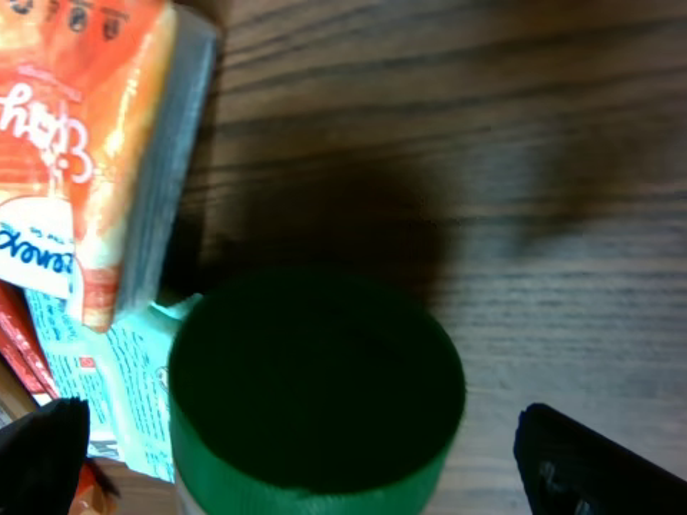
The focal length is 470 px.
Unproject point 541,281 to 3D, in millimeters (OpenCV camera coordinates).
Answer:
(49, 6, 119)

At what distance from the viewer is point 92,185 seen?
96 millimetres

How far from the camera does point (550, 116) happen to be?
0.324 ft

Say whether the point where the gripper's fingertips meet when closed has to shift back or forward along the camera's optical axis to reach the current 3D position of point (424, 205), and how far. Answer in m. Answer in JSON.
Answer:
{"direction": "forward", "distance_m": 0.022}

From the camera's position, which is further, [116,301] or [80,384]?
[80,384]

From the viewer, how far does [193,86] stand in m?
0.10

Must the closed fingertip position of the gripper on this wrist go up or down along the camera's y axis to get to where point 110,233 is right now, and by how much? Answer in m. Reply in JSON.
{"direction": "up", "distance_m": 0.040}

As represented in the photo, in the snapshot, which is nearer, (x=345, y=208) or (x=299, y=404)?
(x=299, y=404)

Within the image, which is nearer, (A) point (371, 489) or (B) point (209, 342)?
(A) point (371, 489)

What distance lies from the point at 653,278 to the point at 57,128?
0.455 ft

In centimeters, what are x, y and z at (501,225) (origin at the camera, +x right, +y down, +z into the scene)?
(3.7, -0.8, 11.4)

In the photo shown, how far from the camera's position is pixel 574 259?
0.11 meters

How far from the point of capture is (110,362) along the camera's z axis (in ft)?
0.49

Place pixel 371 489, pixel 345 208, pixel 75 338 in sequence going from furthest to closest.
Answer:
pixel 75 338 → pixel 345 208 → pixel 371 489

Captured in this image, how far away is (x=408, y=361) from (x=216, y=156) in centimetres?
7.3

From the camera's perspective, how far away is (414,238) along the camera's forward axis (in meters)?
0.12

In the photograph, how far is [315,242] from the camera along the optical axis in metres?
0.13

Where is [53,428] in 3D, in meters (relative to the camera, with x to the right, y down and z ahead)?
(-0.052, 0.031, 0.079)

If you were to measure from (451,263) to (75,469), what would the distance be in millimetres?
97

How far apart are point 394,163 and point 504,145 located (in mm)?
24

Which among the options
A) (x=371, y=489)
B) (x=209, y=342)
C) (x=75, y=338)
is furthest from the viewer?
(x=75, y=338)

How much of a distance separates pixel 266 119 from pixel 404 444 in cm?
8.0

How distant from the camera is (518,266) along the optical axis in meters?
0.12

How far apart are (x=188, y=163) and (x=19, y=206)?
4.1 centimetres

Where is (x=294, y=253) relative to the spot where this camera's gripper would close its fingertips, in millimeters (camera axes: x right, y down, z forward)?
(-6, -35, 40)

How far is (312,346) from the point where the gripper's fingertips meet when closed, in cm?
1.6

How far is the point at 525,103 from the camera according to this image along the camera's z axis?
0.10 metres
